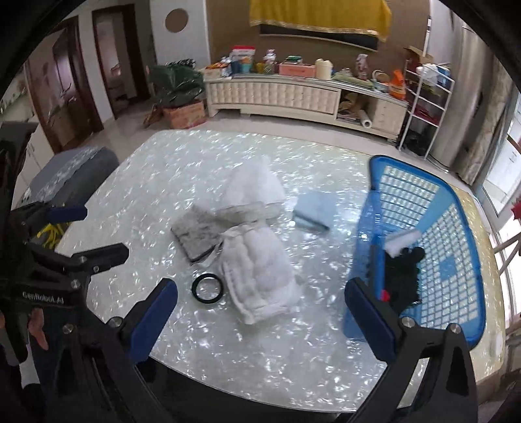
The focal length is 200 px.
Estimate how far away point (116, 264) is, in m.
0.13
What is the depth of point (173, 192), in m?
0.40
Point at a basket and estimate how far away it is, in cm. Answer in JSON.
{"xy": [406, 197], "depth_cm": 27.0}
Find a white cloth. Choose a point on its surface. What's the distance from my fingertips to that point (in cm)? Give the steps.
Where the fingertips would meet: pixel (263, 276), depth ≈ 12.9 cm
White cloth: pixel (254, 196), depth ≈ 31.1 cm
Forward = object depth - fingertip depth = 31.1 - 12.9 = 18.2 cm
Right of the fingertips ≈ -1.3 cm
Down from the fingertips ≈ -7.6 cm
Distance = sqrt(forward^2 + right^2 + down^2) = sqrt(18.2^2 + (-1.3)^2 + (-7.6)^2) = 19.8 cm
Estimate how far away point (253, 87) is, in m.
1.34
